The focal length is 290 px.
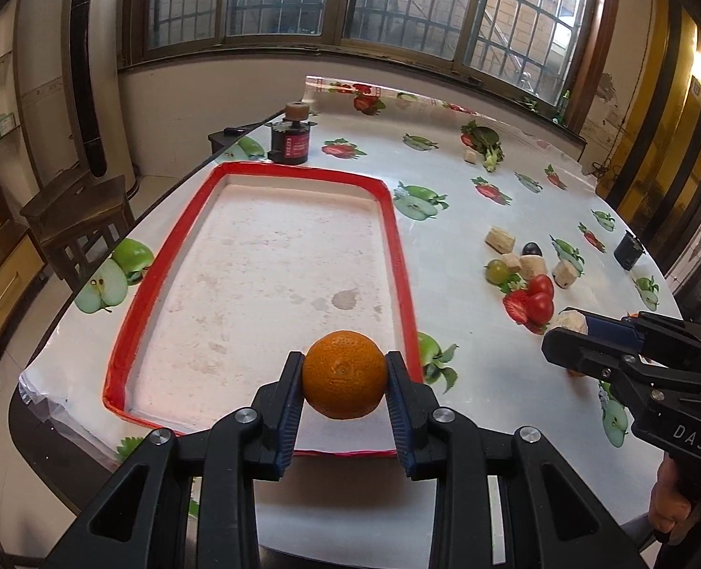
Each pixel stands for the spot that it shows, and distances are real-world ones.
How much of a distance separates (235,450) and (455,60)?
1.597m

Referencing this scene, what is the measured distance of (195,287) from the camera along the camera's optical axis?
8.88 inches

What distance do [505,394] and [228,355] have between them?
221 millimetres

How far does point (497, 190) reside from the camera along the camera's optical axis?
46.8 centimetres

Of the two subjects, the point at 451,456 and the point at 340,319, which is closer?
the point at 451,456

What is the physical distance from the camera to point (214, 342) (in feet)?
0.647

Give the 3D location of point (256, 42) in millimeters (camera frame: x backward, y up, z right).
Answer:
(-1105, 1295, -493)

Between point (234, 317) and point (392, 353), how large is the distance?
0.145 meters

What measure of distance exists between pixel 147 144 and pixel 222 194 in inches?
74.96

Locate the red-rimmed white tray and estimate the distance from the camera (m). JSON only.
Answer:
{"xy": [397, 238], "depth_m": 0.271}

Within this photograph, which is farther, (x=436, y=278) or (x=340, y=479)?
(x=436, y=278)

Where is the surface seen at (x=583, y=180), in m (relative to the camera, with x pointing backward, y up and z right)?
(-0.633, 0.313, 0.704)

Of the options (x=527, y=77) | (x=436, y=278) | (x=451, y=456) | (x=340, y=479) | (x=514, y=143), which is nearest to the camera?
(x=451, y=456)

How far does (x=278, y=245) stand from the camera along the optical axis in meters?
0.275

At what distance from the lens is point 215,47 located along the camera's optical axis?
1.086 metres

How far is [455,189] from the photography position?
0.428 meters

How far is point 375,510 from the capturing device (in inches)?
5.52

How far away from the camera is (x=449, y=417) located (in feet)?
0.257
